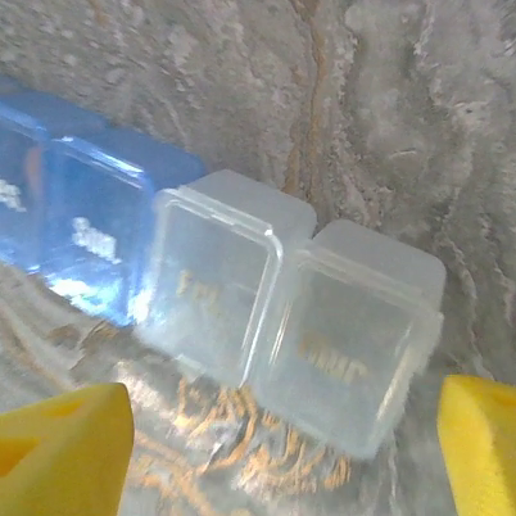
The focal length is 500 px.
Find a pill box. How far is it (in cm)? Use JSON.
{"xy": [356, 321], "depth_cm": 9.4}
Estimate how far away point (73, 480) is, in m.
0.070
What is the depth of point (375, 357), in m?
0.093
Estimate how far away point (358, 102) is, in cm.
11.8
